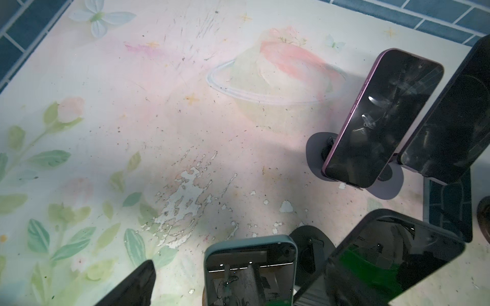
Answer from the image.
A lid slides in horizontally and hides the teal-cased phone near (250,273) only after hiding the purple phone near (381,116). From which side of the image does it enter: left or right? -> right
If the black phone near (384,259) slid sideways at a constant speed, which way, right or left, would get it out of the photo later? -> left
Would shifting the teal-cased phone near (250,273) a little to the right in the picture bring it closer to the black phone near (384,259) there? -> yes
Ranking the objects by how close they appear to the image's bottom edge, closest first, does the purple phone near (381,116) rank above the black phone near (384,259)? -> no
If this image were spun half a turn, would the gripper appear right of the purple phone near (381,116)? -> yes
